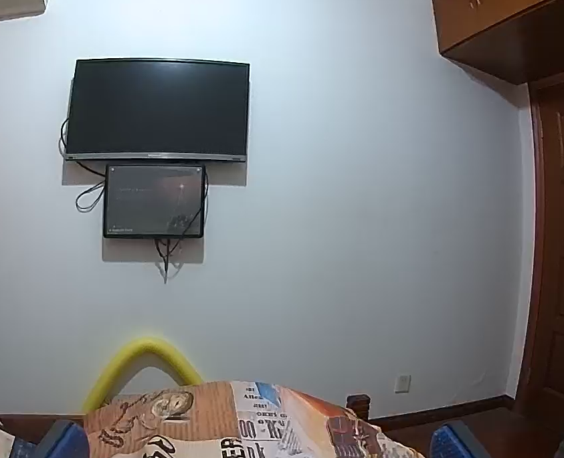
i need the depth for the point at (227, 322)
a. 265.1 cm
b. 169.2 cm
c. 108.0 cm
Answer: b. 169.2 cm
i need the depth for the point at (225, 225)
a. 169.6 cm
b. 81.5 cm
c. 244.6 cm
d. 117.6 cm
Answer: a. 169.6 cm
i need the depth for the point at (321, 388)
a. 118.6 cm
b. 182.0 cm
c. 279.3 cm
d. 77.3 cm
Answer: b. 182.0 cm
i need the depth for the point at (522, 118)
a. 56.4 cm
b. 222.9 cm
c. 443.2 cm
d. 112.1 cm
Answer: b. 222.9 cm
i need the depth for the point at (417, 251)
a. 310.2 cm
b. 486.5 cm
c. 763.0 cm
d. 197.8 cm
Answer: d. 197.8 cm
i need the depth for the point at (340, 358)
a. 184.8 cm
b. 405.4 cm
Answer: a. 184.8 cm
